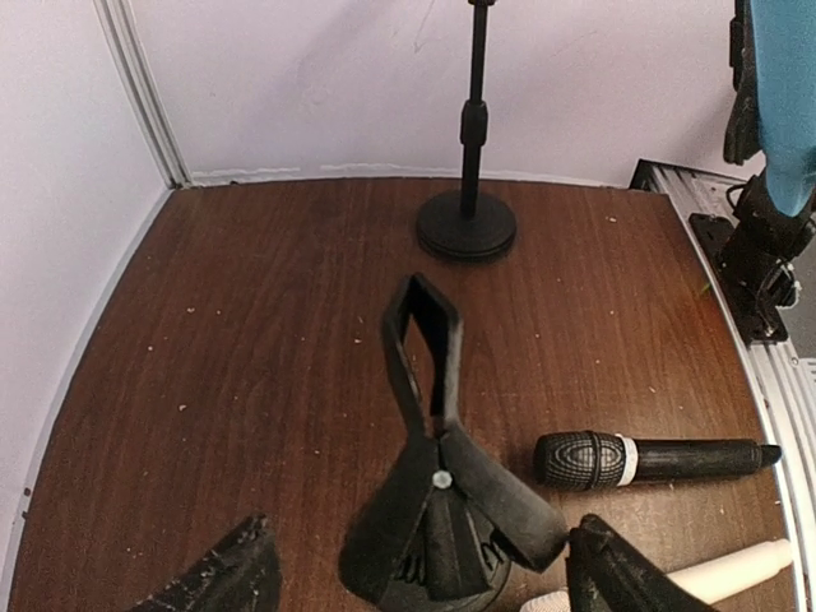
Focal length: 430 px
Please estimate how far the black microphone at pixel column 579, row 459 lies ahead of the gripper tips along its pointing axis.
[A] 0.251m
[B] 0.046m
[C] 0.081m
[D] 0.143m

D

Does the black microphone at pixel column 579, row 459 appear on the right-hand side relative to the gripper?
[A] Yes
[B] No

A

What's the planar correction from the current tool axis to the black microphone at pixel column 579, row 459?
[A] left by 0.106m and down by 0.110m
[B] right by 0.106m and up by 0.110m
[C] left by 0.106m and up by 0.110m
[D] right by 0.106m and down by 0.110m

D

